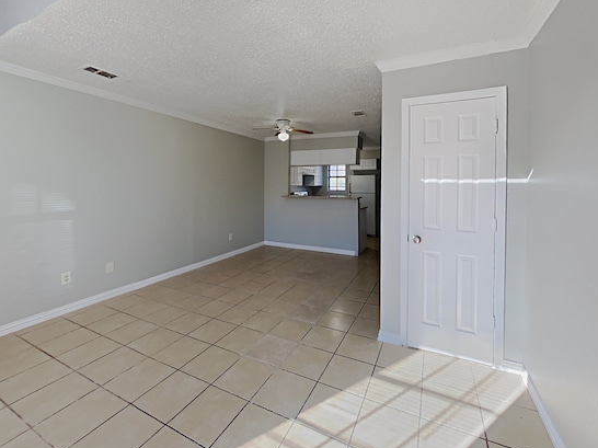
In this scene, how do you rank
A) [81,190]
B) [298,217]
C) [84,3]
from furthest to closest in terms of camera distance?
[298,217], [81,190], [84,3]

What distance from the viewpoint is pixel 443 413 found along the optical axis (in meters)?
1.62

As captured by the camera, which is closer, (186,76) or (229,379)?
(229,379)

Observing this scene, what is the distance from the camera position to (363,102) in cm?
366

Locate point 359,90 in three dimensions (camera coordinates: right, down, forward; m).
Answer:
(0.70, -1.49, 3.21)

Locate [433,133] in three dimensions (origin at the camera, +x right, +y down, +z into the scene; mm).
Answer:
(1056, -705, 2188)

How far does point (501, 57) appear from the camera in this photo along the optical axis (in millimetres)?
2001

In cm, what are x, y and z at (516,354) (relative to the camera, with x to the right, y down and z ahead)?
(159, 95, 194)

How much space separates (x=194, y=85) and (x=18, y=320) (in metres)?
2.87

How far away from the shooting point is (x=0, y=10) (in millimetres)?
2275

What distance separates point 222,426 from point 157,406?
0.47m

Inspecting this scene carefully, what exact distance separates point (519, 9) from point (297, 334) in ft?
9.18

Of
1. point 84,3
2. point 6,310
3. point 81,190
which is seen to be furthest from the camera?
point 81,190

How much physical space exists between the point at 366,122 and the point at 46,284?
4.68 m

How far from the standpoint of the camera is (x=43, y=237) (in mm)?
2963

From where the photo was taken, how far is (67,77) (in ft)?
9.90

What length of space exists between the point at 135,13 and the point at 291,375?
261 centimetres

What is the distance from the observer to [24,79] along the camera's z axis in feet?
9.29

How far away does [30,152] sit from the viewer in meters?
2.87

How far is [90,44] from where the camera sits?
2.34 meters

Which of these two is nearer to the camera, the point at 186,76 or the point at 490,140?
the point at 490,140

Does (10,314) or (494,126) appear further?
(10,314)

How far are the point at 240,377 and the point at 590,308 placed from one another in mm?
2004
